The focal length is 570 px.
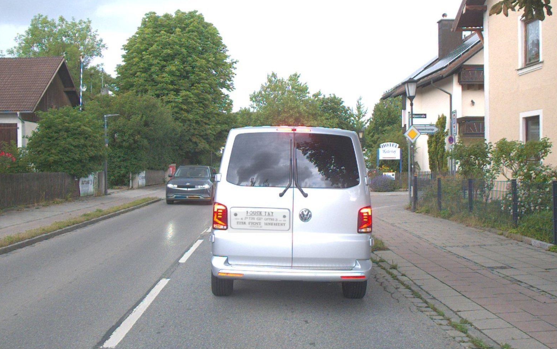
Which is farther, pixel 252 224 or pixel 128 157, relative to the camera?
pixel 128 157

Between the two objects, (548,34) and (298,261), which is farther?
(548,34)

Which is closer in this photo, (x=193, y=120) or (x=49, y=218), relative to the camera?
(x=49, y=218)

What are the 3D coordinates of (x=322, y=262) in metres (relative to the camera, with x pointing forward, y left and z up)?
(6.12, -0.47, -0.89)

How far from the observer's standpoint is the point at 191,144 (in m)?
47.8

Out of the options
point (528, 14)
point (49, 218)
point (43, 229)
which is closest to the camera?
point (528, 14)

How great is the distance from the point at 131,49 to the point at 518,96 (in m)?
39.6

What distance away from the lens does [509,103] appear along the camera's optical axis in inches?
726

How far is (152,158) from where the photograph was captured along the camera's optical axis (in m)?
39.3

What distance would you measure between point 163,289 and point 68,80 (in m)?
40.1

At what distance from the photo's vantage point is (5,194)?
16.9m

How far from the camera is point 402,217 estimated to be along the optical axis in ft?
55.8

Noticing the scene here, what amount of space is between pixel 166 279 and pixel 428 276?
12.1ft

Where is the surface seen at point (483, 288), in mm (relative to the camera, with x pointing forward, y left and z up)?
(7304, -2575, -1368)

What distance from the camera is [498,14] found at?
205 inches

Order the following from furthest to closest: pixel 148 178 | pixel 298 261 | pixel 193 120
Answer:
pixel 193 120
pixel 148 178
pixel 298 261

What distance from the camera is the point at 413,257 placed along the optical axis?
9.91m

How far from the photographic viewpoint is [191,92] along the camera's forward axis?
4836 cm

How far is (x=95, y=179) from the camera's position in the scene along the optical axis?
85.8 feet

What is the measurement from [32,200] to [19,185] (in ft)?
3.90

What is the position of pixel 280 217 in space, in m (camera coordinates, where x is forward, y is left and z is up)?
(6.15, -0.02, -0.43)

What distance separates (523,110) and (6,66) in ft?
120

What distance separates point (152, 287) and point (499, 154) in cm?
921
